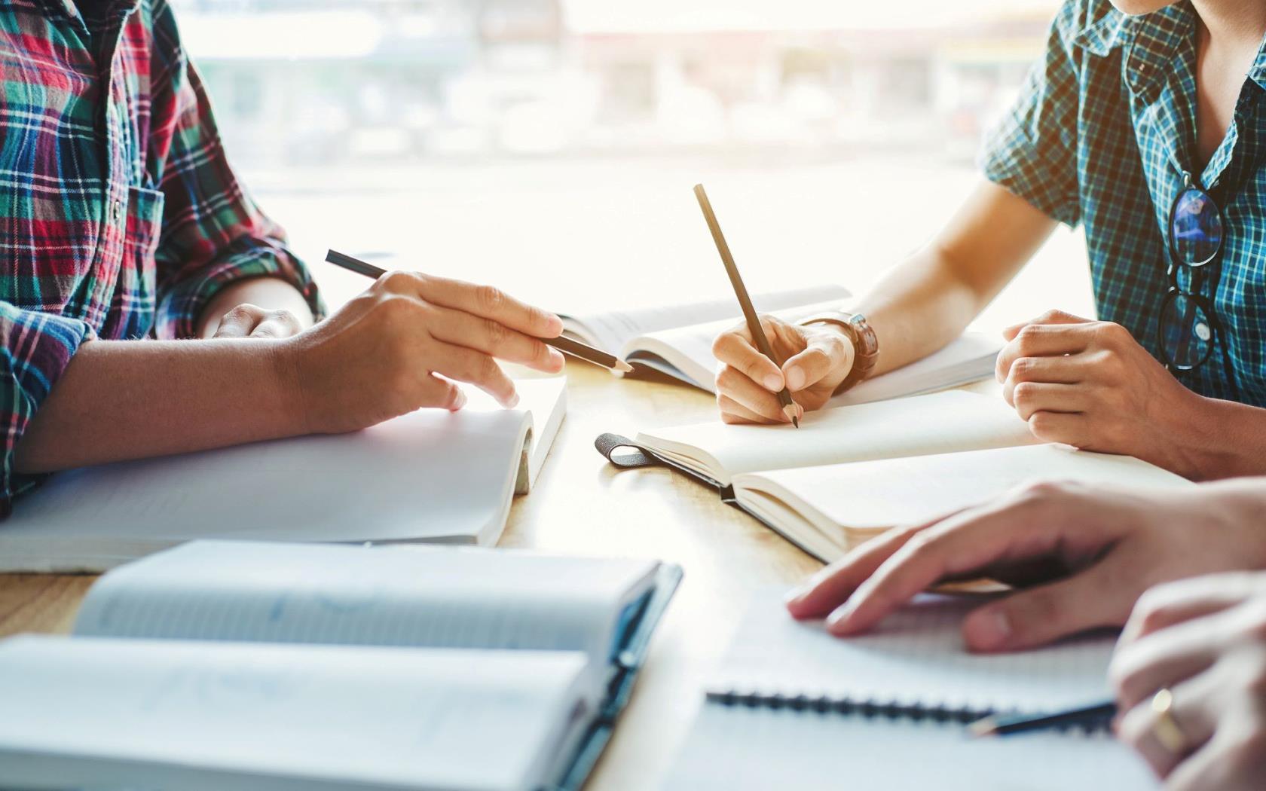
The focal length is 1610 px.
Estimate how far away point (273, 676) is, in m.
0.558
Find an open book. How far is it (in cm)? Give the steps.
Position in the image: (871, 462)
Edges: (613, 462), (1180, 477)
Span in pixels = sqrt((1180 - 613)^2 + (477 - 462)^2) = 567 px
Real span: about 27.8 cm
Depth = focal length * real span / span in pixels = 1610 * 27.8 / 567 = 78.9 cm
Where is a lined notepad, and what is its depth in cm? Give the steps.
Position in the image: (909, 664)
Edges: (731, 652), (1107, 675)
Span in pixels = sqrt((1107 - 731)^2 + (675 - 652)^2) = 377 px
Real span: about 14.0 cm
Depth = focal length * real span / span in pixels = 1610 * 14.0 / 377 = 59.8 cm
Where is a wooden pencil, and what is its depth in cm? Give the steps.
Position in the image: (556, 343)
Edges: (325, 252), (632, 368)
Span in pixels = sqrt((632 - 325)^2 + (368 - 252)^2) = 328 px
Real span: about 17.5 cm
Depth = focal length * real span / span in pixels = 1610 * 17.5 / 328 = 85.9 cm
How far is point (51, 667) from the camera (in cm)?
56.8
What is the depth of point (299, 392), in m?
0.823
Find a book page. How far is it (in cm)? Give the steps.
Position in the image: (368, 597)
Edges: (90, 593), (637, 597)
Span in pixels = sqrt((637 - 90)^2 + (597 - 593)^2) = 547 px
Real span: about 20.8 cm
Depth = focal length * real span / span in pixels = 1610 * 20.8 / 547 = 61.2 cm
